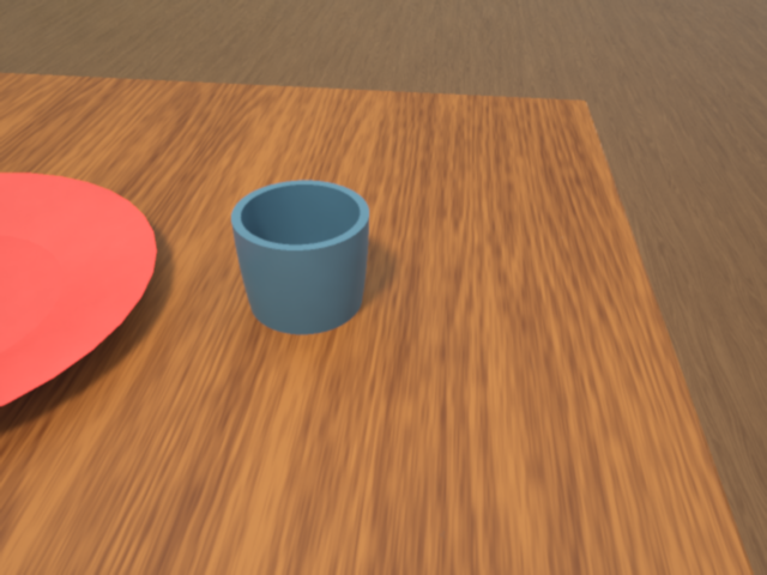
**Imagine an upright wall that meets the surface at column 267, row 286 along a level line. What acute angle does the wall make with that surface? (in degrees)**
approx. 4°

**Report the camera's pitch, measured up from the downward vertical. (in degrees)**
approx. 54°

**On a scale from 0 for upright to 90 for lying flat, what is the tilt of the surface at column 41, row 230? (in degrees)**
approx. 67°

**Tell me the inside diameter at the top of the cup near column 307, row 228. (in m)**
approx. 0.048 m

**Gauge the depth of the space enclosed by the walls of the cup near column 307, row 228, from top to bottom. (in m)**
approx. 0.038 m

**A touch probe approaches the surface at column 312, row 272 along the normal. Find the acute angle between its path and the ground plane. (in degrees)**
approx. 2°

